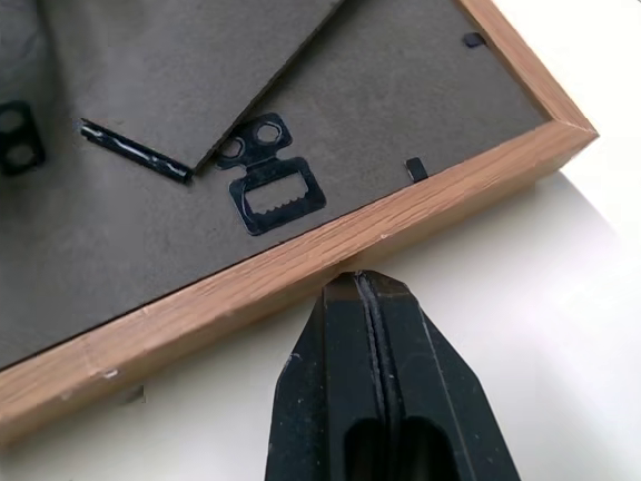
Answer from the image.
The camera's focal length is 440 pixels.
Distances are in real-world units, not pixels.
The spot at (98, 332) from the spot at (461, 392), distance? No need to be exact. Don't use digits.
Answer:
Seventy millimetres
What is the distance between the camera and the spot at (239, 88)? No need to be exact. Don't use digits.
Answer:
One hundred fourteen millimetres
Judging by depth only, is the spot at (461, 392) nearer to the viewer than the spot at (413, 273)? (Y/N)
Answer:
Y
Distance of the spot at (98, 332) from the lens? No need to be exact. Don't use digits.
Answer:
Eighty-eight millimetres
How much distance separates the camera from the spot at (314, 130)? No need to be exact. Don't use digits.
Answer:
One hundred sixteen millimetres
Quick one: depth of the spot at (94, 7)? No need to be exact. Don't use digits.
Answer:
One hundred twenty-five millimetres
Checking: how far is the spot at (214, 168) from my camera right now? No need to be exact. Don't use digits.
Answer:
One hundred nine millimetres
